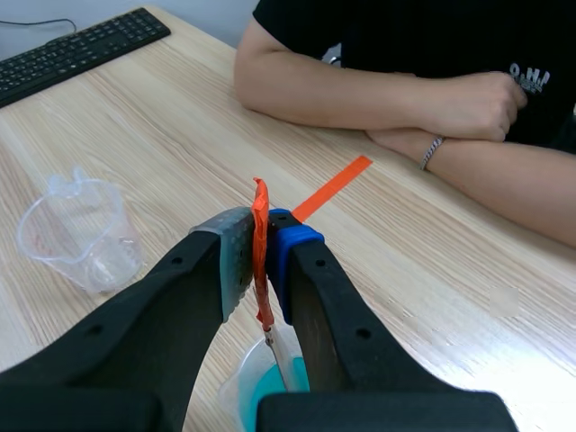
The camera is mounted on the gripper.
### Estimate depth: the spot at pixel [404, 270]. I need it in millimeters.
Maybe 368 mm.

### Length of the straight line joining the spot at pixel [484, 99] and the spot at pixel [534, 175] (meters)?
They're about 0.096 m apart.

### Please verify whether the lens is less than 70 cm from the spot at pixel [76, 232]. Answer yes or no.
yes

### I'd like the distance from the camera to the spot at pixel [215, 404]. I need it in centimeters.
30.2 cm from the camera.

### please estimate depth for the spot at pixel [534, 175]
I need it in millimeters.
The spot at pixel [534, 175] sits about 353 mm away.

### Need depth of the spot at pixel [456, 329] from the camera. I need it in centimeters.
32.9 cm from the camera.

